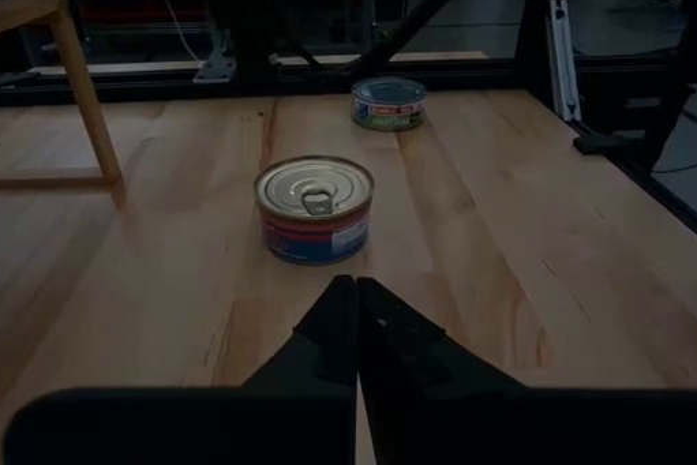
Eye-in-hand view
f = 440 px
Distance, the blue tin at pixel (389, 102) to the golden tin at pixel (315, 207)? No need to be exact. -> ~23 centimeters.
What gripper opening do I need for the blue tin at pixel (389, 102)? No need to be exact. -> ~8 centimeters.
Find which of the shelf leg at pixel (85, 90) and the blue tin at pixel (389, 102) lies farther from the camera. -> The blue tin.
